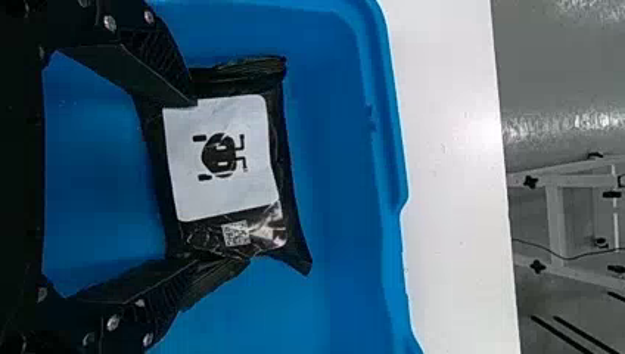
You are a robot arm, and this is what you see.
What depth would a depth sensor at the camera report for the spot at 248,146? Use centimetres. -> Roughly 18.8 cm from the viewpoint.
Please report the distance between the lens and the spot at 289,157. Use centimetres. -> 20.6 cm.
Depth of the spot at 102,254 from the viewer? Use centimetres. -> Roughly 17.9 cm from the viewpoint.
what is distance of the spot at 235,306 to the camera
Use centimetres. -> Roughly 20.8 cm.
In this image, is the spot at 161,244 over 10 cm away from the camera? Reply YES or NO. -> YES
